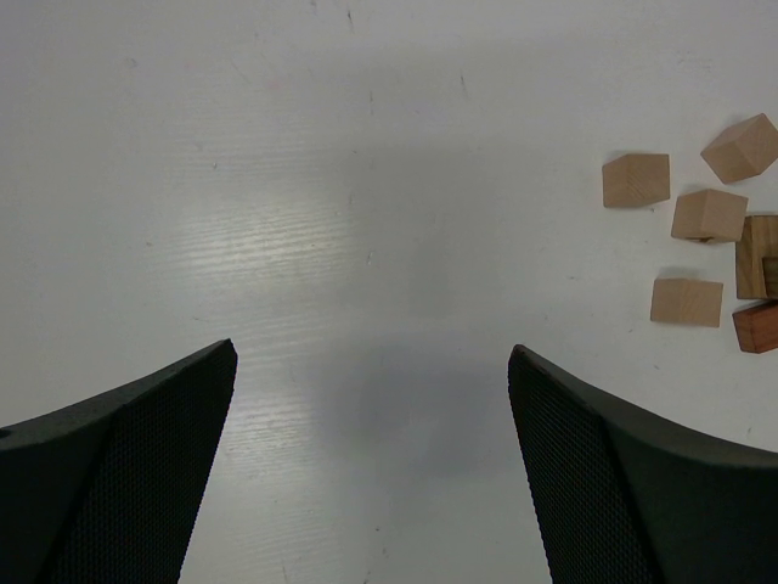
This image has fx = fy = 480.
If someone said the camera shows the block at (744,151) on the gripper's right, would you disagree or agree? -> Agree
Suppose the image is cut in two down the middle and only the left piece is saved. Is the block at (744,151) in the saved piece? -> No
